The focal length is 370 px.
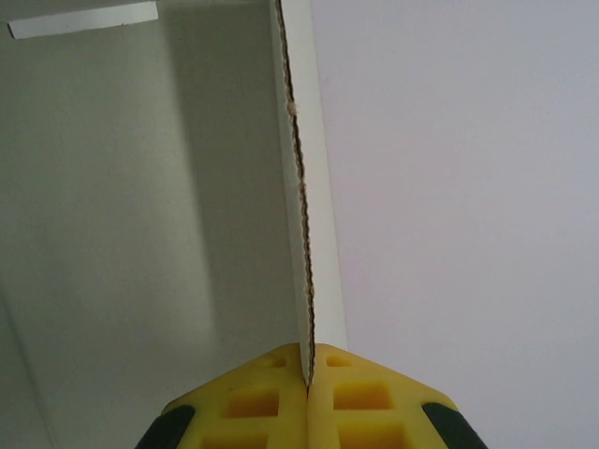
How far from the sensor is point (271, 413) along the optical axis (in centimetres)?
6.6

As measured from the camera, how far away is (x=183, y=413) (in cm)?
6.1

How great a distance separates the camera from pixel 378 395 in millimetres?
70

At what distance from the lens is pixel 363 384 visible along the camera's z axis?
0.235 ft

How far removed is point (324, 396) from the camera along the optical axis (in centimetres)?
6.6

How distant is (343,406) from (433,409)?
1.9 cm

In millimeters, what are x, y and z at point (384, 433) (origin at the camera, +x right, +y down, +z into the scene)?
(14, 34, 59)

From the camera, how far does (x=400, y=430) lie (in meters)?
0.058

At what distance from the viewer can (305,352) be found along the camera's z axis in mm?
79

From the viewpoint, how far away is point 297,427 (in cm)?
5.7

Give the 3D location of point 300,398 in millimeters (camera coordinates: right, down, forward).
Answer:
(0, 32, 65)

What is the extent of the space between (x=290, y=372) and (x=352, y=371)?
1.3cm
